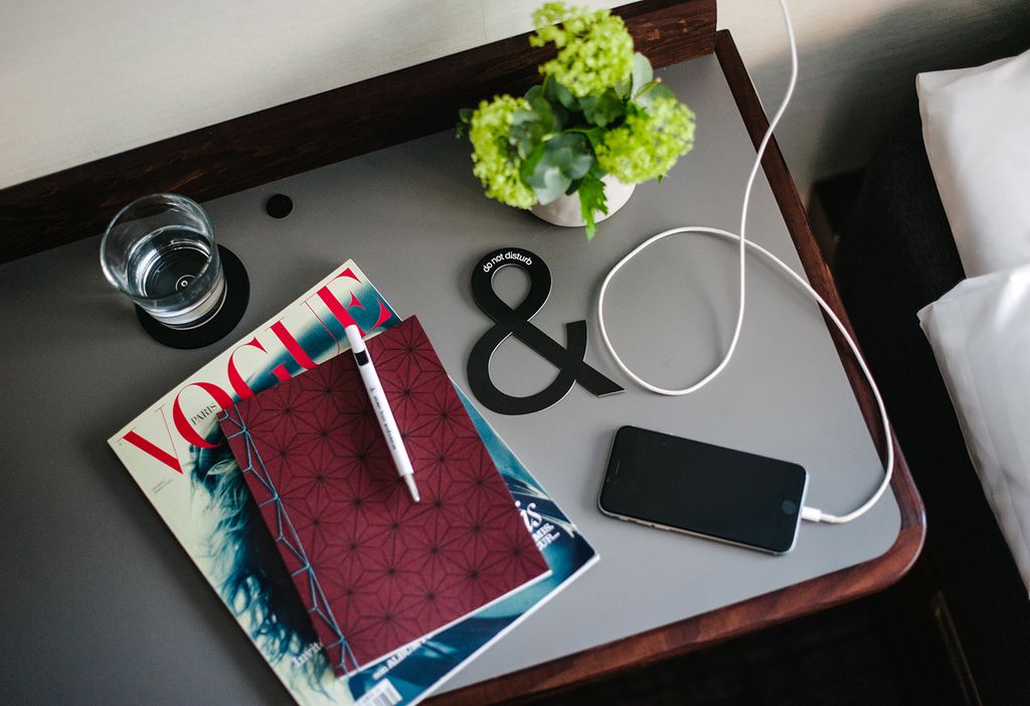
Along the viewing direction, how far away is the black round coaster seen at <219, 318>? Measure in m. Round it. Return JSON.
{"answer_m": 0.82}
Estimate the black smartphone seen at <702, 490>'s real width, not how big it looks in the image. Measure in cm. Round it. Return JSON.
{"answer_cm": 6}
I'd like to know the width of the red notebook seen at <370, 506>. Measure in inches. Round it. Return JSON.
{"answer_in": 6}
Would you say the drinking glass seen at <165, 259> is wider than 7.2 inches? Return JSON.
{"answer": false}
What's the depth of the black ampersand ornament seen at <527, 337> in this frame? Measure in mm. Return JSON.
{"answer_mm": 807}
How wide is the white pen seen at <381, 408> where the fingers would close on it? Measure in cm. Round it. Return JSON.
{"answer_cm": 1}
